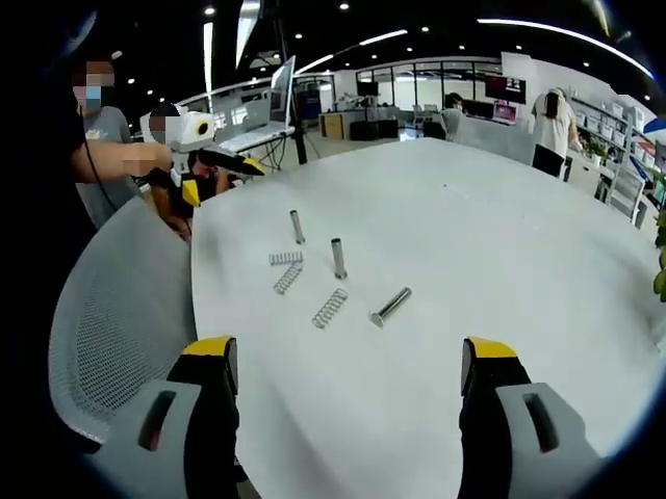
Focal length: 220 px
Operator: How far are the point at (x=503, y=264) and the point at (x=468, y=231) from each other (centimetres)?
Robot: about 9.5 centimetres
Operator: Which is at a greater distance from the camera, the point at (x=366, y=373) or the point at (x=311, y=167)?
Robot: the point at (x=311, y=167)
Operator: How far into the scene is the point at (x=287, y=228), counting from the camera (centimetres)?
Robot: about 40.7 centimetres
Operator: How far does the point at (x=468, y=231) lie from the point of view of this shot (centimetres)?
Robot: about 34.2 centimetres
